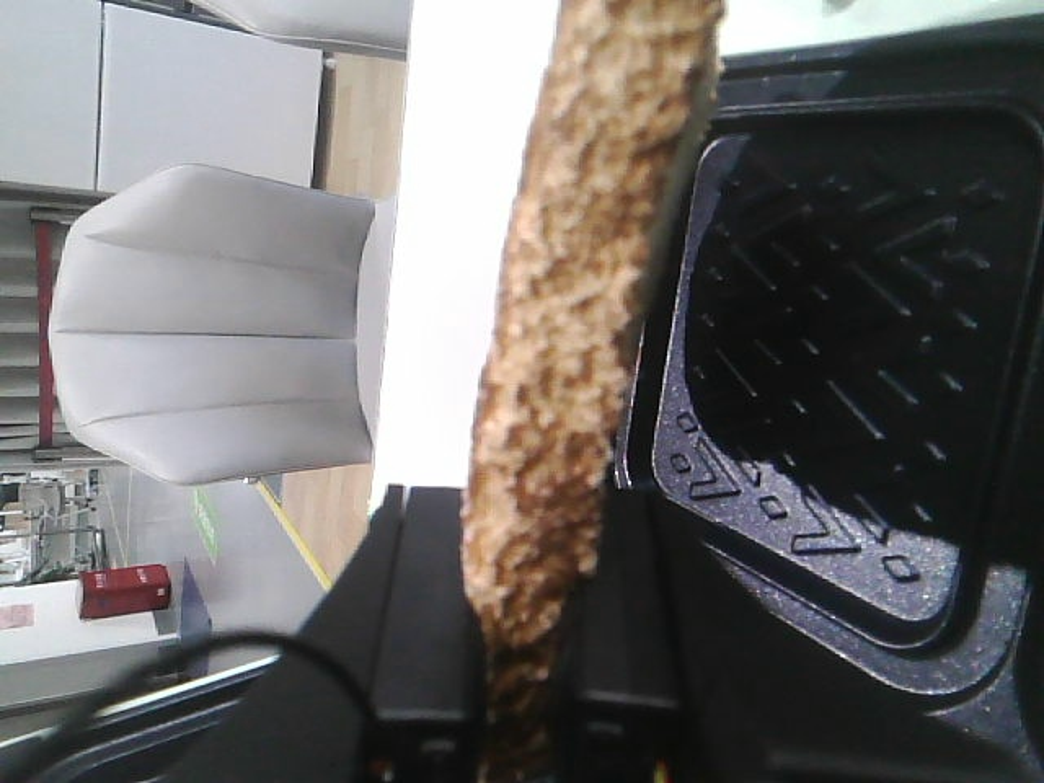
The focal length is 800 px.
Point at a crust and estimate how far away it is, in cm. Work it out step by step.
Location: (570, 328)
Edges: (484, 363), (627, 397)
Apparent size = √((627 − 484)² + (397 − 363)²) = 147 px
True size ≈ 1.5 cm
Distance from the camera = focal length × true size / apparent size = 800 × 1.5 / 147 = 8.2 cm
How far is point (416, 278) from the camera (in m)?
0.49
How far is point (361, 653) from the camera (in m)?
0.08
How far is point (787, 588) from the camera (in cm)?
18.5
